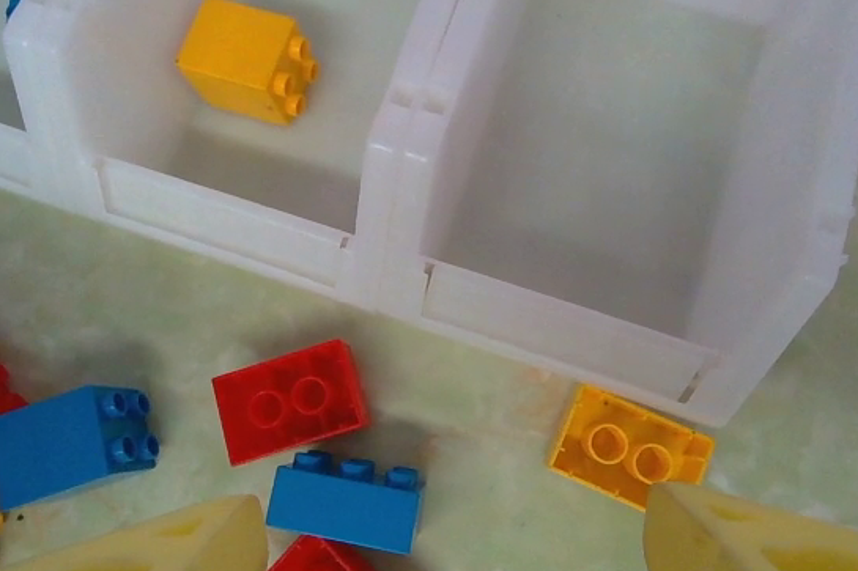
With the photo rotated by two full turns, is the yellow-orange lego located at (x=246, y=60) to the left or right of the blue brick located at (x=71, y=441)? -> right
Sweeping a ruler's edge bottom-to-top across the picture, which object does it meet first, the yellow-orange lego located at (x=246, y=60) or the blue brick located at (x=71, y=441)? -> the blue brick
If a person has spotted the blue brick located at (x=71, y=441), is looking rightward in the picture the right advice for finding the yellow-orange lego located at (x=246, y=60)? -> yes
